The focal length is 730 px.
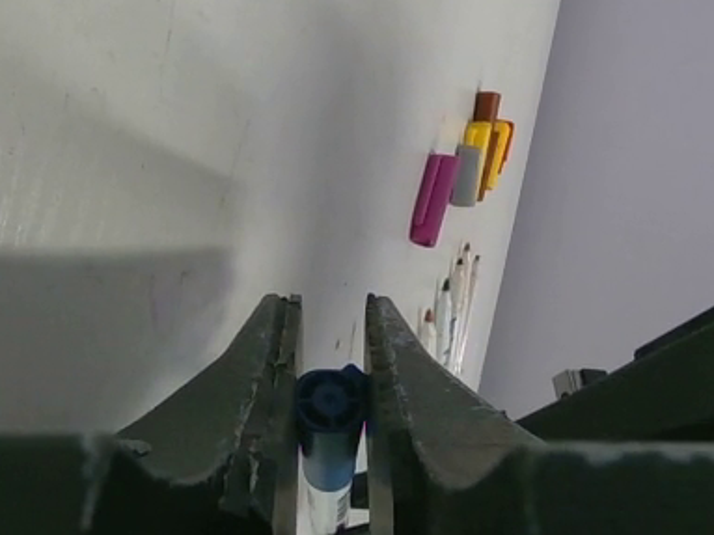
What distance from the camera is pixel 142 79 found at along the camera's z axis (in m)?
0.111

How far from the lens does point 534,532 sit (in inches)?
1.29

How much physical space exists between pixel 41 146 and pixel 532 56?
1.769ft

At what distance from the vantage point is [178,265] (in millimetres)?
134

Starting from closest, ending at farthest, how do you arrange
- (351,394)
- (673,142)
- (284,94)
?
1. (351,394)
2. (284,94)
3. (673,142)

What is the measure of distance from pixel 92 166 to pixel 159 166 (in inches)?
0.68

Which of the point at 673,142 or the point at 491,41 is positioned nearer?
the point at 491,41

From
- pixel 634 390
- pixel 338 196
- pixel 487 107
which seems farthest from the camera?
pixel 487 107

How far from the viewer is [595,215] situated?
0.737 metres

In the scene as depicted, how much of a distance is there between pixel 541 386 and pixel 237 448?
0.709 metres

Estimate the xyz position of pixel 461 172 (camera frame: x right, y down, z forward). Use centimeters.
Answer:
(5.2, -4.8, 36.8)

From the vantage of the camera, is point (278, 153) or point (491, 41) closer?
point (278, 153)

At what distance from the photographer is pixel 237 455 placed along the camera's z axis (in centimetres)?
7.0

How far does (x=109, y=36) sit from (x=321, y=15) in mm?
79

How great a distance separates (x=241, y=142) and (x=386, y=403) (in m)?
0.075

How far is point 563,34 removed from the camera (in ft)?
2.463

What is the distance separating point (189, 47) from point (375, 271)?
154 millimetres

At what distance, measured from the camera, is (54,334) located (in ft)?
0.346

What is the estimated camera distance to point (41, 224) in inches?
3.84

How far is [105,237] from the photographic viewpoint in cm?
11.2

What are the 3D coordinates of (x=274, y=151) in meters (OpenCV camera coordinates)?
(-0.019, -0.026, 0.163)

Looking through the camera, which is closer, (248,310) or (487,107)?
(248,310)

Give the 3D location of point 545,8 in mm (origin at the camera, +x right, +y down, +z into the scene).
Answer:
(158, -217, 603)
